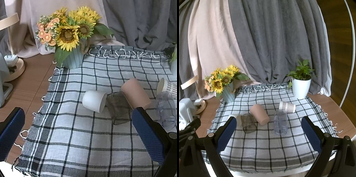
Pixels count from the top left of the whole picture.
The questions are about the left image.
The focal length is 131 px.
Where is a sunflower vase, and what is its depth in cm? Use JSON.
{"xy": [72, 58], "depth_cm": 58.3}
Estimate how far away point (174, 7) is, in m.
0.48
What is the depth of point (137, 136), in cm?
32.9
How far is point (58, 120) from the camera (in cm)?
39.8
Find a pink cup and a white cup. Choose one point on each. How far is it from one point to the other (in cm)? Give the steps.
Pink cup: pixel (136, 95), depth ≈ 39.2 cm
White cup: pixel (94, 101), depth ≈ 38.9 cm
Offset in the image plane ≈ 14.3 cm
Depth offset = 39.2 − 38.9 = 0.3 cm
Straight-line distance = √(offset in the image plane² + depth offset²) = √(14.3² + 0.3²) = 14.3 cm
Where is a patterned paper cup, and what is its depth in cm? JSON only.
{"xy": [169, 88], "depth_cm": 40.0}
